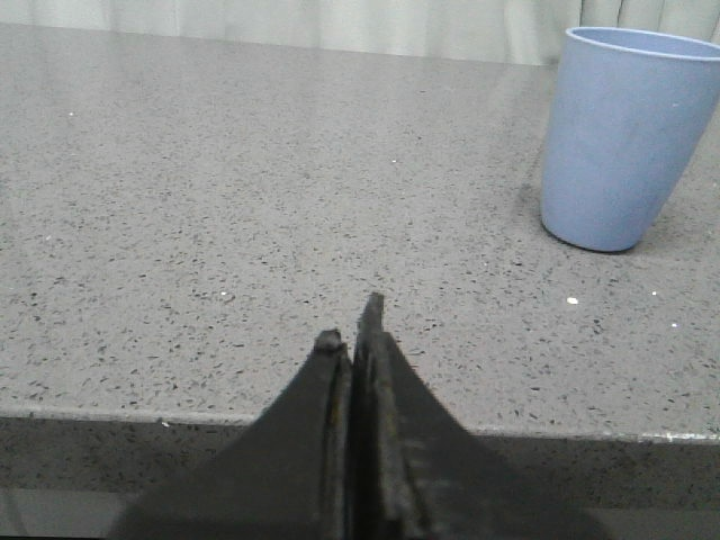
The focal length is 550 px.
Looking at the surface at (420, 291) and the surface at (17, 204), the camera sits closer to the surface at (420, 291).
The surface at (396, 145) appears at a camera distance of 16.9 inches.
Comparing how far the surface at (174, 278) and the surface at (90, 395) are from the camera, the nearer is the surface at (90, 395).
